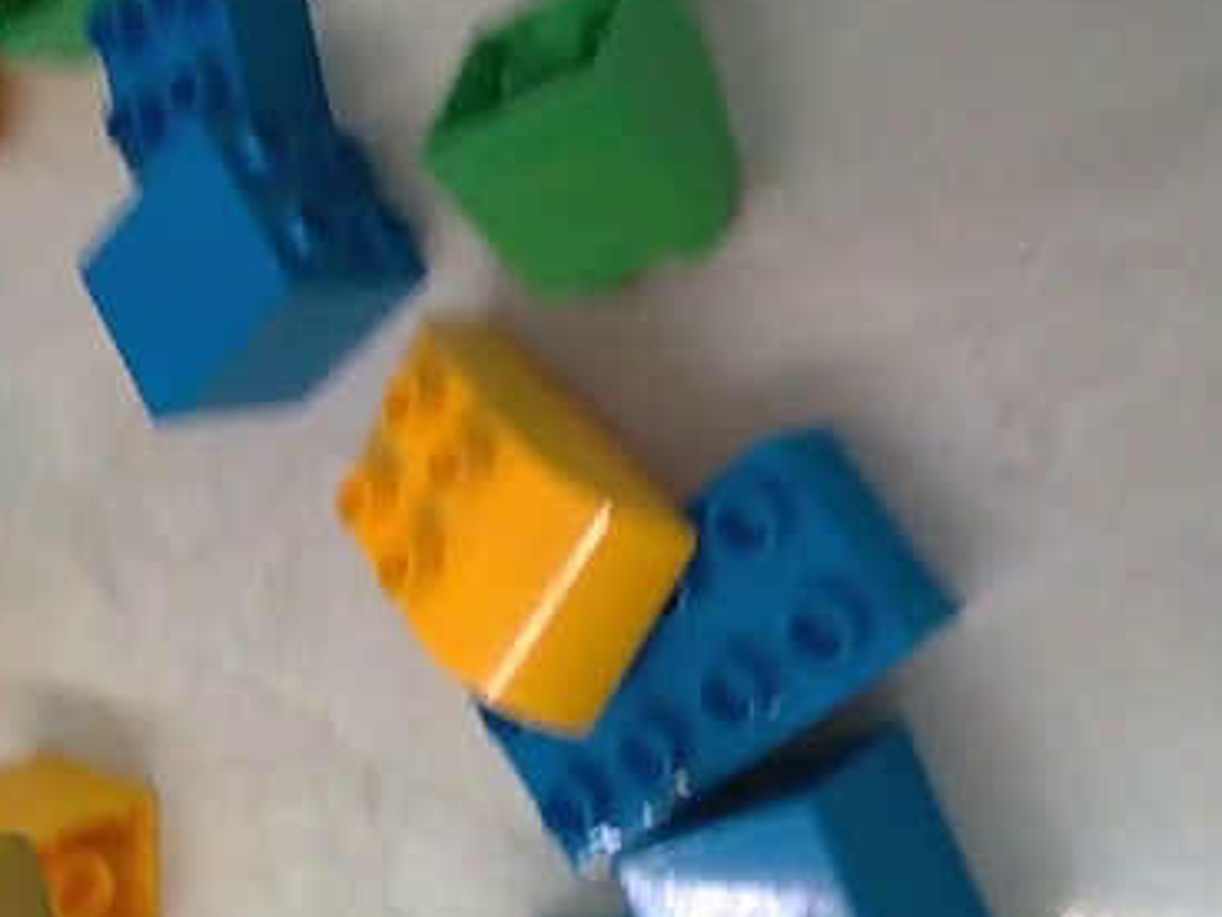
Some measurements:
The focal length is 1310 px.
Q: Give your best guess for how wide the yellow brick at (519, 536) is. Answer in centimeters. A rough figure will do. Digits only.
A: 5
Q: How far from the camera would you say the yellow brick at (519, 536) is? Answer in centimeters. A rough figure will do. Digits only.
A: 17
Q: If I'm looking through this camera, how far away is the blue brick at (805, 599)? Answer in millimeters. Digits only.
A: 161
